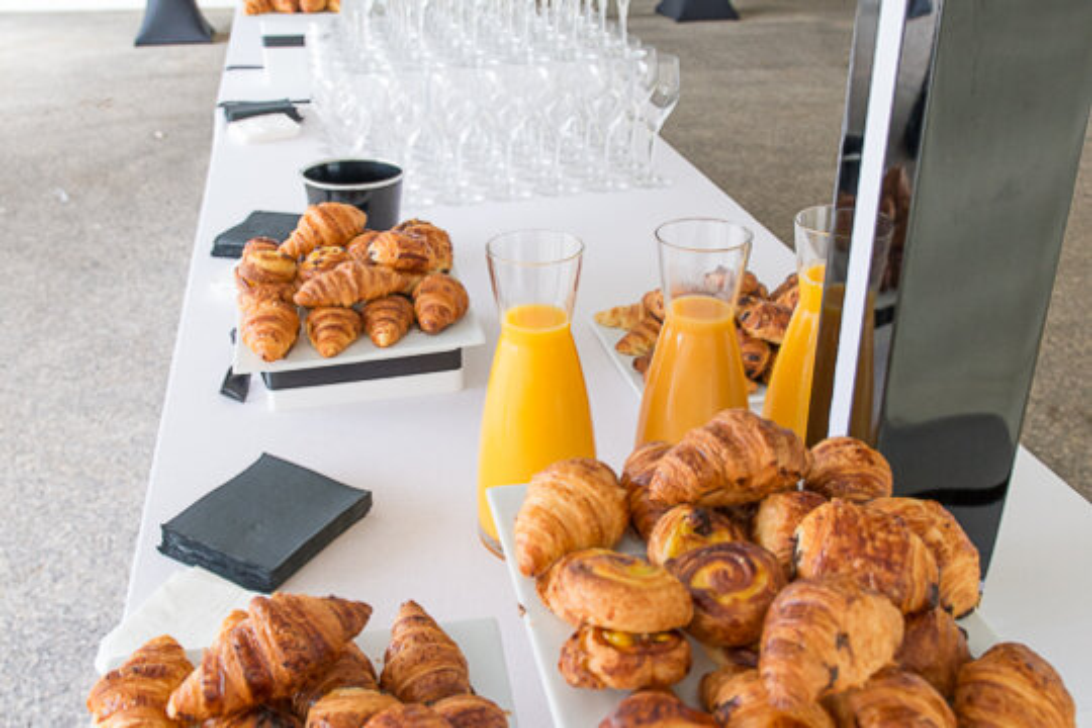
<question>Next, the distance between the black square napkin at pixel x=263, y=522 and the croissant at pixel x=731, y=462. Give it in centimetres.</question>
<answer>approx 48.2 cm</answer>
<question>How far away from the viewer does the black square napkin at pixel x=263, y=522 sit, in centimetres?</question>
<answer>Its depth is about 131.3 cm.</answer>
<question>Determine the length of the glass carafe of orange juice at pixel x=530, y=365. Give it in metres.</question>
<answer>0.274 m or so.</answer>
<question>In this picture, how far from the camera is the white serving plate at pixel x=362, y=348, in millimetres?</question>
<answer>Estimated at 1508 mm.</answer>
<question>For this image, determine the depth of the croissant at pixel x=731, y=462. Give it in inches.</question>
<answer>Estimated at 40.2 in.</answer>
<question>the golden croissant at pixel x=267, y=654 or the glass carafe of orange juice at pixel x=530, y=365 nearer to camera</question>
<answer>The nearer one is the golden croissant.</answer>
